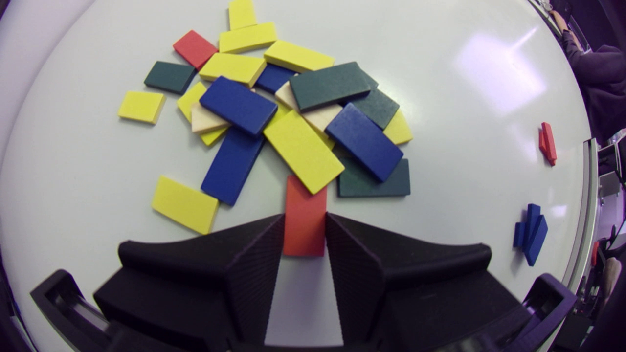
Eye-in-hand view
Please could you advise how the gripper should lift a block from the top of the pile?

Grip its sides gently and lift straight up.

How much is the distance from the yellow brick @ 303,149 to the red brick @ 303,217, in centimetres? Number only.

4.7

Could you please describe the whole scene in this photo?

A pile of flat rectangular blocks in several colours lies on a shiny white surface, with a few more blocks scattered around it. In the foreground, two black gripper fingers are closed around or beside one of the blocks. Some darker, cluttered background is visible beyond the right edge of the surface.

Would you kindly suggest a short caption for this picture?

A black gripper at work beside a heap of colourful blocks on a white table.

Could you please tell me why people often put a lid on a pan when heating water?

A lid traps heat and steam, so the water boils faster and uses less energy.

